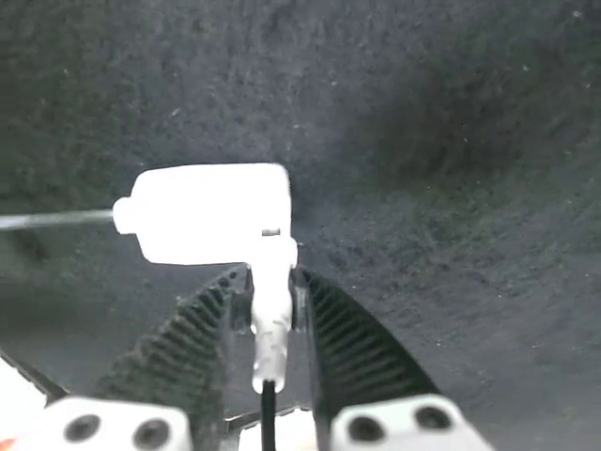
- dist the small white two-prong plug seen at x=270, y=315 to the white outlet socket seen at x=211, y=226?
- 1.4in
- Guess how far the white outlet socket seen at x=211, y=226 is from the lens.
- 5.4in
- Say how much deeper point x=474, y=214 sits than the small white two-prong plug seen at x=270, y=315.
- 1.2in
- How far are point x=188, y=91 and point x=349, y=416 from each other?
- 3.7in
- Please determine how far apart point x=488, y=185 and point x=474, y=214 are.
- 0.5in
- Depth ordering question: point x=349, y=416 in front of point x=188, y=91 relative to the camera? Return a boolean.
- True
